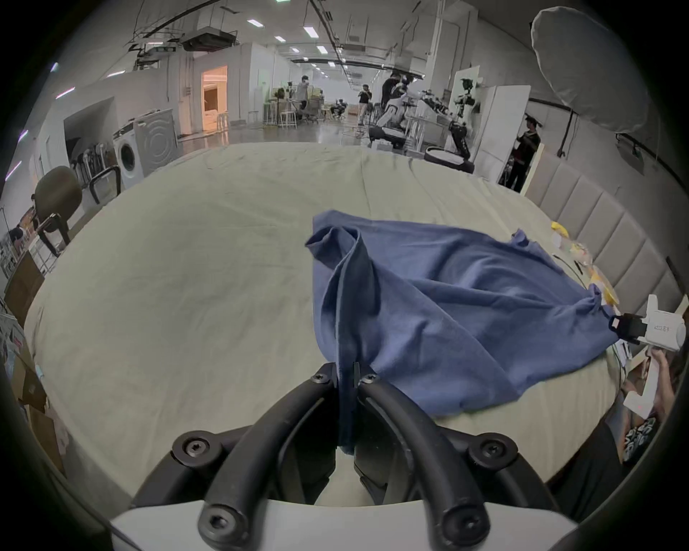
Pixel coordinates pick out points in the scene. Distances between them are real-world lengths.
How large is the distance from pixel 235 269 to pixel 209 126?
24.363ft

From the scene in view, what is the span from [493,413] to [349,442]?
0.541 feet

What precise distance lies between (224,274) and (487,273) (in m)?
0.35

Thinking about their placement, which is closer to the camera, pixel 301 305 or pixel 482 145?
pixel 301 305

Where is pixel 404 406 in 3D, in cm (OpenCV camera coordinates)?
(2.2, 4.9, 6.5)

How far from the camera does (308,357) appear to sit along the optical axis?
0.17 m

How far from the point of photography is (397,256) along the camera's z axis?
257 millimetres

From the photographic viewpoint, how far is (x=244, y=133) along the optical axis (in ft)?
12.44

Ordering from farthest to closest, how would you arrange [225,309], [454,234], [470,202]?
[470,202]
[454,234]
[225,309]

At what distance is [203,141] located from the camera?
3.38m

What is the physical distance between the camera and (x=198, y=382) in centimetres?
13.8

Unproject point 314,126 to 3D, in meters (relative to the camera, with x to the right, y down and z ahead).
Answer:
(-0.826, -4.062, 4.532)

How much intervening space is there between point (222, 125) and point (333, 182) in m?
6.77

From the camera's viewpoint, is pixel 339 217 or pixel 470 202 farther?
pixel 470 202

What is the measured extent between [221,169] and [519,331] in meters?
0.77

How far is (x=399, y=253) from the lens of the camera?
0.26m

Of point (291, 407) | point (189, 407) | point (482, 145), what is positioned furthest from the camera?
point (482, 145)

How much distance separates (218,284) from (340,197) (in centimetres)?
28.3

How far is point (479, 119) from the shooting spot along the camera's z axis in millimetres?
2294

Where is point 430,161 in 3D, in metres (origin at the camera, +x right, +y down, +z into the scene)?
(1.175, -1.583, 2.364)

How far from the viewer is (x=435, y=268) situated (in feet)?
0.82

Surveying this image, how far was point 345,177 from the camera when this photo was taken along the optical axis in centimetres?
48.3

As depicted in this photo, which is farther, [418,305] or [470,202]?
[470,202]
